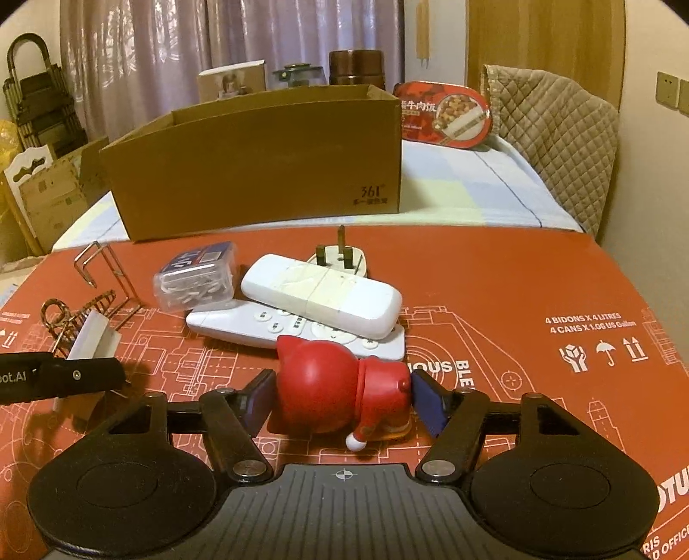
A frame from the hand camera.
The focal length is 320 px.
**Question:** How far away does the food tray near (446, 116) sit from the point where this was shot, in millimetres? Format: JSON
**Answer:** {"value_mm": 529}

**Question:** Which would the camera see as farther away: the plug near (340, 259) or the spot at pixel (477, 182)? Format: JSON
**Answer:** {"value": "spot at pixel (477, 182)"}

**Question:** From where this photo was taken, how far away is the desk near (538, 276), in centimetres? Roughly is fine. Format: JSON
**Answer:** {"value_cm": 26}

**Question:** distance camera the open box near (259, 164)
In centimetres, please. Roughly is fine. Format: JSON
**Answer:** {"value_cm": 30}

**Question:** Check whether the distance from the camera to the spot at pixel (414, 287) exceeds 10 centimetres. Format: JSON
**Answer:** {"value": true}

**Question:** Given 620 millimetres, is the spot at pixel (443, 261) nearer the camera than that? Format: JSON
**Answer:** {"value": true}

